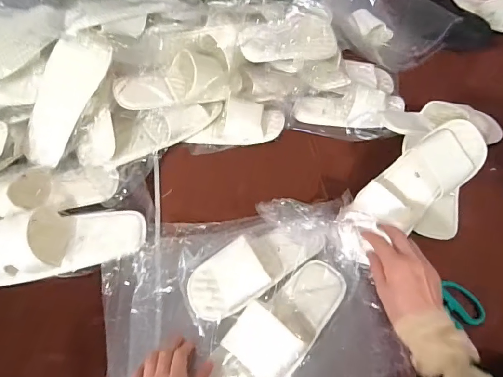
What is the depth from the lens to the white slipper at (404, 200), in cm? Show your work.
Edges: (348, 256), (482, 134)
Real size across the line of sight: about 30.4 cm
Size in the image = sqrt((482 - 348)^2 + (256 - 134)^2) = 181 px
Focal length: about 380 px
Distance from the camera = focal length * real size / size in the image = 380 * 30.4 / 181 = 63.8 cm
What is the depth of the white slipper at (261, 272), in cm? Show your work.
Edges: (196, 317), (312, 233)
Real size across the line of sight: about 22.1 cm
Size in the image = sqrt((312 - 196)^2 + (317 - 233)^2) = 143 px
Distance from the camera = focal length * real size / size in the image = 380 * 22.1 / 143 = 58.7 cm
